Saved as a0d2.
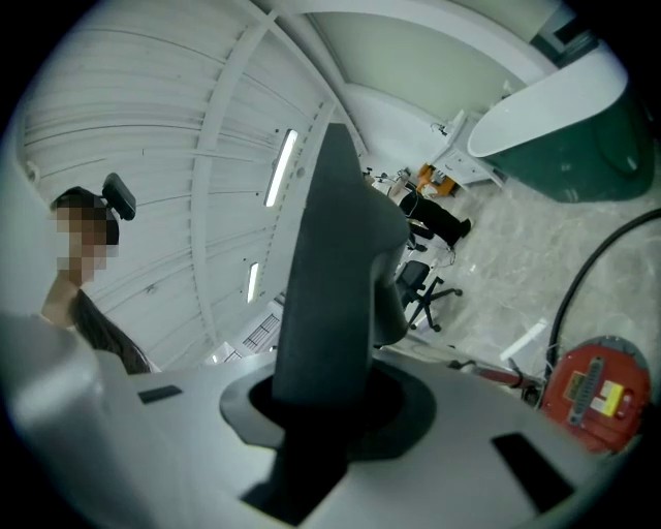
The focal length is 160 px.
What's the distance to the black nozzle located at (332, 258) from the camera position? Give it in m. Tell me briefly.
Looks like 0.09 meters.
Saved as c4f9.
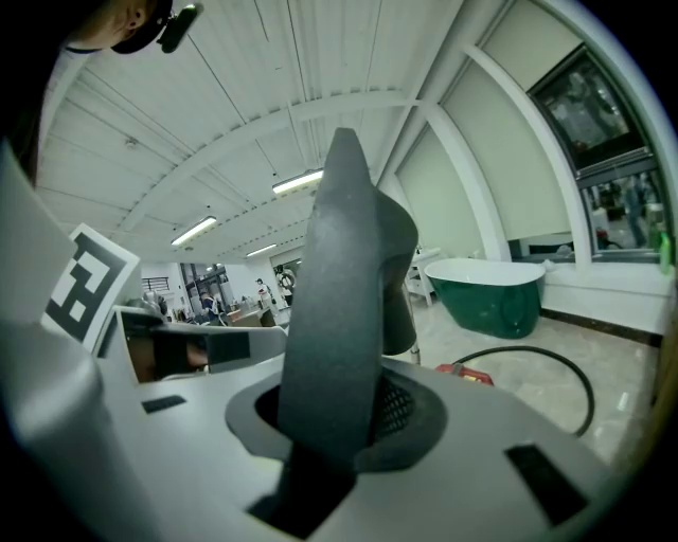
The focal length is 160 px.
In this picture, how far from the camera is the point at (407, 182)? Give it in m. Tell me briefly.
Approximately 2.67 meters.
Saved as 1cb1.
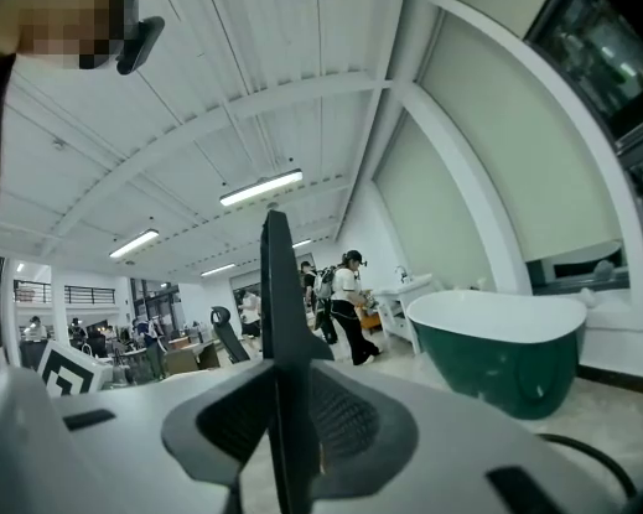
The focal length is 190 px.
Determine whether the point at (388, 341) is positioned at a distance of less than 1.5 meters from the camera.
No.
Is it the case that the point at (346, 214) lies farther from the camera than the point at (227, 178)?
Yes.
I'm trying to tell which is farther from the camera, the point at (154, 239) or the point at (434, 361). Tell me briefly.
Farther: the point at (154, 239)
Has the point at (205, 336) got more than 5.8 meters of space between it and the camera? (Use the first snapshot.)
No.
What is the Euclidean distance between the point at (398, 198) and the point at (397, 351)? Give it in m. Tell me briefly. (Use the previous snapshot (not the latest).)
Roughly 3.42 meters in a straight line.
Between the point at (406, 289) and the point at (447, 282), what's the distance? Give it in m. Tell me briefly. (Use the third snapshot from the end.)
I get 0.65 meters.
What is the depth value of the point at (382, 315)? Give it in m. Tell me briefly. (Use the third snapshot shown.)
About 2.67 meters.
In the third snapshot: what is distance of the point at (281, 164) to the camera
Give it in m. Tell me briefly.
Depth: 2.49 meters.
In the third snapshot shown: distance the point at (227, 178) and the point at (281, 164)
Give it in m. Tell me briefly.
Around 0.80 meters.
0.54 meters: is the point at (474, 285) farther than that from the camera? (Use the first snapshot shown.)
Yes.
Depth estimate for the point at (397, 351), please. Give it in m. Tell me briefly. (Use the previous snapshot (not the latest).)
0.12 meters or so.
